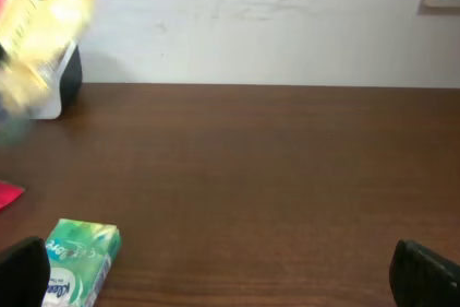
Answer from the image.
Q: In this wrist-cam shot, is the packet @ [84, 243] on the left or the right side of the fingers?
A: left
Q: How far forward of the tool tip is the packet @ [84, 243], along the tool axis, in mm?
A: 142
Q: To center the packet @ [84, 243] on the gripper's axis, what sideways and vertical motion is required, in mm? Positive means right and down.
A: -106, 128
